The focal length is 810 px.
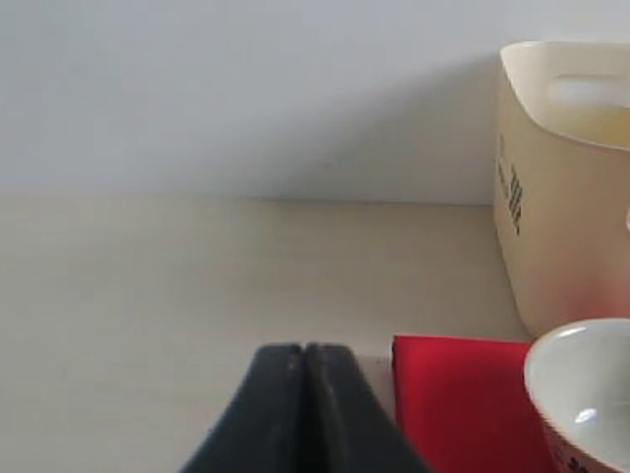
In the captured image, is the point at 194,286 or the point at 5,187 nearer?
the point at 194,286

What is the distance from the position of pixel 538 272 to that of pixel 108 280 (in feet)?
0.97

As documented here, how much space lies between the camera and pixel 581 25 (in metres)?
0.63

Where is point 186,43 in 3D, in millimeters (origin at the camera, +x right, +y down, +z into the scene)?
(-105, -156, 652)

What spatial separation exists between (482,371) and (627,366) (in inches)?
3.09

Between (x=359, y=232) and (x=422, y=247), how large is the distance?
5.4 centimetres

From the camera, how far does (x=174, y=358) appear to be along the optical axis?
502 millimetres

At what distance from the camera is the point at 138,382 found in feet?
1.58

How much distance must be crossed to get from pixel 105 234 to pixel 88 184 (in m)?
0.08

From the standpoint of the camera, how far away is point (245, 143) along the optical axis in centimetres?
68.6

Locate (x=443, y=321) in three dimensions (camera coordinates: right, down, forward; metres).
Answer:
(0.085, 0.056, 0.545)

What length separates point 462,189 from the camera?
697 mm

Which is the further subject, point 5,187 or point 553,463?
point 5,187

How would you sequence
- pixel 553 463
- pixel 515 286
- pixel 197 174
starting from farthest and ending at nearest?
pixel 197 174
pixel 515 286
pixel 553 463

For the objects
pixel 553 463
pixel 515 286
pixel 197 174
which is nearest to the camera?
pixel 553 463

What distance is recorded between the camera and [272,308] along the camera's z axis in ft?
1.82

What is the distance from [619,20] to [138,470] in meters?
0.48

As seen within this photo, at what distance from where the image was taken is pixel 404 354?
48.5 centimetres

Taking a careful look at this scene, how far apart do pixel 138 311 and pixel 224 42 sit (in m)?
0.24

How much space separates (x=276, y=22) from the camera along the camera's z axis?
640 mm

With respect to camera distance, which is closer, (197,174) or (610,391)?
(610,391)

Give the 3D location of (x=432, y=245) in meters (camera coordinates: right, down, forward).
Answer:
(0.092, 0.007, 0.639)

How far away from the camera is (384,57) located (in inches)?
25.47
